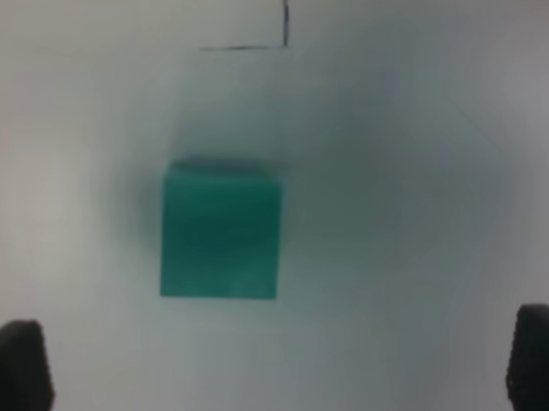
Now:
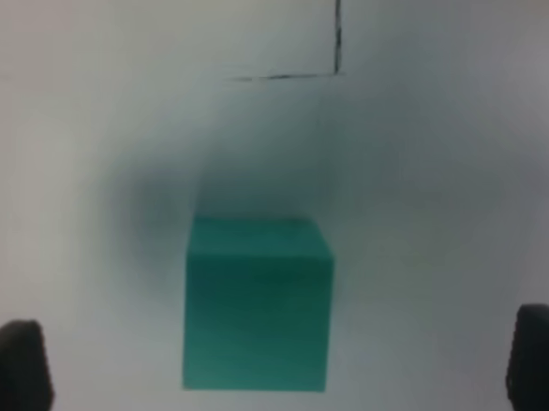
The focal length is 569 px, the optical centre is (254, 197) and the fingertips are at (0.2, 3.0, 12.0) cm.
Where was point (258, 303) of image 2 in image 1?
[222, 221]
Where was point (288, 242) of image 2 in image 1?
[245, 178]
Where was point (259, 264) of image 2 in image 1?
[222, 190]
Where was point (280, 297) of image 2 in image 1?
[239, 217]
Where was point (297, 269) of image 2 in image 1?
[252, 195]
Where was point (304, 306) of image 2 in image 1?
[257, 224]
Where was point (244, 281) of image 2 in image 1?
[210, 204]
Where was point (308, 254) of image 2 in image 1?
[260, 185]
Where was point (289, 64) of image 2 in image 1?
[246, 36]
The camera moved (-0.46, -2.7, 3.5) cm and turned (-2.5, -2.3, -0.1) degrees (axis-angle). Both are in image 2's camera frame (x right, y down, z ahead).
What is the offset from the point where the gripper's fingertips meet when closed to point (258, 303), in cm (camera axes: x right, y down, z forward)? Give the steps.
Same point in image 1: (222, 221)
Lens distortion: small
With the camera's turn undone = (222, 221) rotated by (2.5, 2.3, 0.1) degrees = (245, 196)
Disparity in y = 196 - 303 = -107 px
Pixels from centre = 196 - 197 = -1 px
Depth = (focal length * move down - pixels from centre * move ahead) / disparity = (569 * (-2.7) - (-1) * 3.5) / (-107) = (-1536.3 - (-3.5)) / (-107) = -1532.8 / (-107) = 14.3 cm
Right of the camera = (x - centre x) * depth / focal length = (258 - 254) * 14.3 / 569 = 0.1 cm
Down from the camera = (y - centre y) * depth / focal length = (303 - 197) * 14.3 / 569 = 2.7 cm
Offset = (right, down, depth) - fingertips = (0.1, 2.7, 14.3) - (0.2, 3.0, 12.0) = (-0.1, -0.3, 2.3) cm
Would the fingertips close on that exact spot? no
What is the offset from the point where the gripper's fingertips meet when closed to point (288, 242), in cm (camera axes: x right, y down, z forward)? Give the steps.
Same point in image 1: (245, 178)
Lens distortion: small
With the camera's turn undone = (245, 178) rotated by (2.5, 2.3, 0.1) degrees = (268, 153)
Disparity in y = 153 - 242 = -89 px
Pixels from centre = 153 - 197 = -44 px
Depth = (focal length * move down - pixels from centre * move ahead) / disparity = (569 * (-2.7) - (-44) * 3.5) / (-89) = (-1536.3 - (-154)) / (-89) = -1382.3 / (-89) = 15.5 cm
Right of the camera = (x - centre x) * depth / focal length = (288 - 254) * 15.5 / 569 = 0.9 cm
Down from the camera = (y - centre y) * depth / focal length = (242 - 197) * 15.5 / 569 = 1.2 cm
Offset = (right, down, depth) - fingertips = (0.9, 1.2, 15.5) - (0.2, 3.0, 12.0) = (0.7, -1.8, 3.5) cm
Would the fingertips close on that exact spot? no
